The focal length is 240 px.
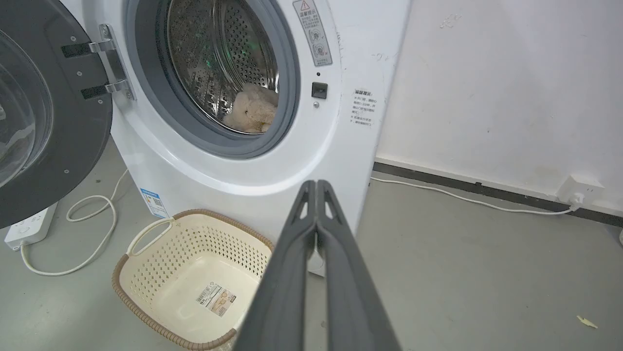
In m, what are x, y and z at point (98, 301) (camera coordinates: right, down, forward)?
(-0.509, 0.307, 0.551)

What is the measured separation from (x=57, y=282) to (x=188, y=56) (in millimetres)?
662

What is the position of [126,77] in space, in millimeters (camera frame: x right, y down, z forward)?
(-359, -189, 457)

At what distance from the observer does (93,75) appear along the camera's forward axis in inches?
16.33

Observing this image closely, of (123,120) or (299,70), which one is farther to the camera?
(123,120)

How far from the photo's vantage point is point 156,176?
59.2 cm

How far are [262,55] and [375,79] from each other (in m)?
0.539

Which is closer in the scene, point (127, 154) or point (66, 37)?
point (66, 37)

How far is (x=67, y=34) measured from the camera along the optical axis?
0.364 metres

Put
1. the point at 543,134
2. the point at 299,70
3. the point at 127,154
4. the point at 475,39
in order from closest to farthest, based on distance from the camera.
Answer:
1. the point at 299,70
2. the point at 127,154
3. the point at 475,39
4. the point at 543,134

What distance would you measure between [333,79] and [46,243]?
3.092ft

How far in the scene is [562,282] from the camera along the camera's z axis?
0.616 meters

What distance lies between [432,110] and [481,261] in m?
0.481

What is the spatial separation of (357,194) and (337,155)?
7.8 centimetres

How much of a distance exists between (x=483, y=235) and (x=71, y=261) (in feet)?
3.979

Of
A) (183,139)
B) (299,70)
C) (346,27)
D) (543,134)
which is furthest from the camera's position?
(543,134)

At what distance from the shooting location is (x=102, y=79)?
428mm

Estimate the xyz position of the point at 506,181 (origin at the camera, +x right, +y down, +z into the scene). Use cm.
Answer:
(69.4, 2.7, 82.2)

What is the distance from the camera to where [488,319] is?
21.41 inches

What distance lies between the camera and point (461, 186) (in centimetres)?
88.4

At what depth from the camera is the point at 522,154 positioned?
2.493 feet

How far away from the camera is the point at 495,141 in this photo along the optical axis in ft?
2.510

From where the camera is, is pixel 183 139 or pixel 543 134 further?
pixel 543 134
